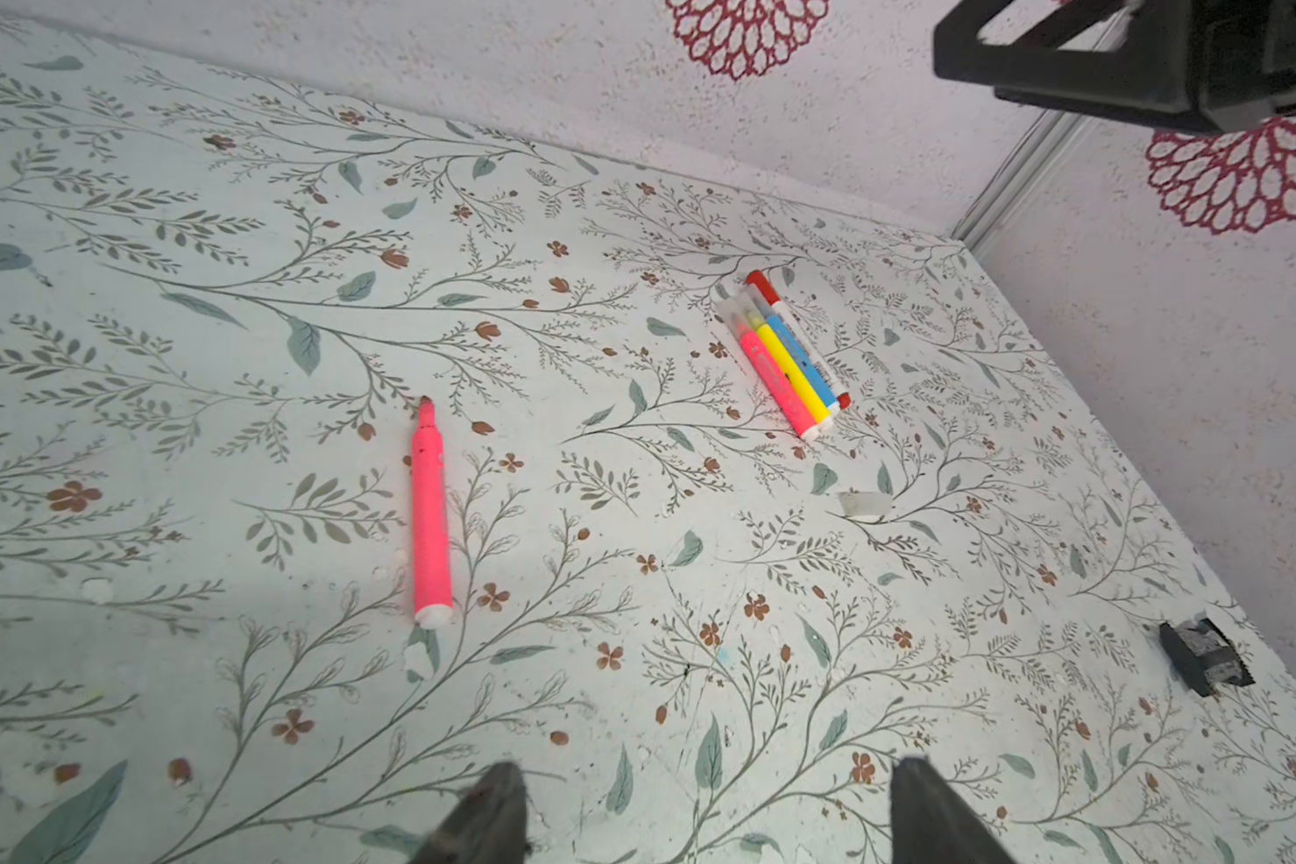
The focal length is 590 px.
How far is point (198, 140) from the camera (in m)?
0.368
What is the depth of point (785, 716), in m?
0.313
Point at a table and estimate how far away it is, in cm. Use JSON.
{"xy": [196, 208], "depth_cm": 34.0}
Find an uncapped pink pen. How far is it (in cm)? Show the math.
Location: (429, 518)
Edge pixels: (423, 399), (435, 627)
Size in pixels = √((435 − 423)² + (627 − 399)²) = 228 px
Actual size ≈ 11.8 cm
Distance = focal length × actual size ÷ size in pixels = 590 × 11.8 ÷ 228 = 30.5 cm
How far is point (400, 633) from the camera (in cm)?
26.0
